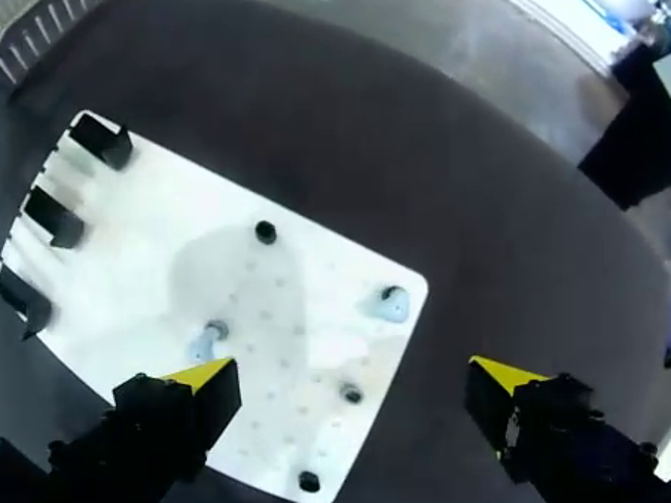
[INFO] larger camera distance the spot at pixel (464, 15) or the spot at pixel (287, 26): the spot at pixel (464, 15)
[INFO] range to the spot at pixel (469, 220): 19.9 centimeters
[INFO] closer to camera (the spot at pixel (284, 404) vs the spot at pixel (238, 26)): the spot at pixel (284, 404)
[INFO] estimated depth of the spot at pixel (366, 20): 121.6 centimeters
[INFO] the spot at pixel (173, 238) camera distance: 16.8 centimeters
